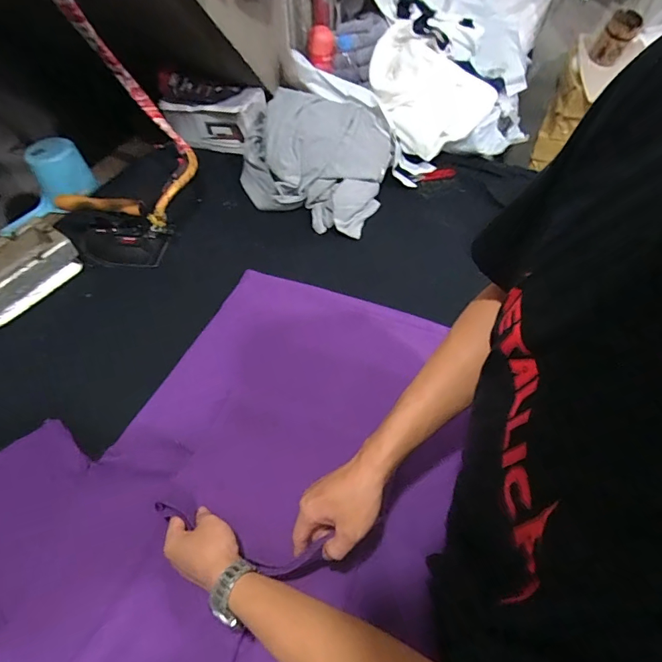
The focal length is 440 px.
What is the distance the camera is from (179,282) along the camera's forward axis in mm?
886

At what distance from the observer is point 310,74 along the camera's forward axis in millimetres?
1006

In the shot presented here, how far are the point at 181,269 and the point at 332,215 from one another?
0.328 metres

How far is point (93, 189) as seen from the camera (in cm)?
109.0

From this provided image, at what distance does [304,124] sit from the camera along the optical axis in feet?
3.012

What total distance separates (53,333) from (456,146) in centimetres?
94.5

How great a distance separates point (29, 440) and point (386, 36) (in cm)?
109.6

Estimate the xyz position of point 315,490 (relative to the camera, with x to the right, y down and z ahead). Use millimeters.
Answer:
(-17, 178, 492)

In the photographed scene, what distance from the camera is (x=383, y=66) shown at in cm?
102.8

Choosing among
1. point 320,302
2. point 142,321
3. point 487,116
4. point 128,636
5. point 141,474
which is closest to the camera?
point 128,636

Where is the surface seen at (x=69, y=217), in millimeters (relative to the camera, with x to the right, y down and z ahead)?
(-561, -243, 924)

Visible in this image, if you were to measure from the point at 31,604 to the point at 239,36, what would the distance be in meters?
1.029

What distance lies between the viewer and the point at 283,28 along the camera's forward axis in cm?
96.4

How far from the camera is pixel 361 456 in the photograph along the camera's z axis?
1.593 ft

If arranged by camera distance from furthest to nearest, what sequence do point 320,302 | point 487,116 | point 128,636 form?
point 487,116, point 320,302, point 128,636

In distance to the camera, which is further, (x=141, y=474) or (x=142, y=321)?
(x=142, y=321)

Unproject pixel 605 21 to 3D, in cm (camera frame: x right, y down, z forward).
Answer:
(76.9, -86.8, 125.2)

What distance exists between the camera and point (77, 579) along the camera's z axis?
0.553 meters

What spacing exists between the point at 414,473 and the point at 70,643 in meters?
0.475

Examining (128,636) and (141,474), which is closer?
(128,636)

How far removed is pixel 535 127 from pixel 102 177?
140.3 centimetres

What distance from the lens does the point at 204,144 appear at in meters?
1.083

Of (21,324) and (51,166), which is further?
(51,166)
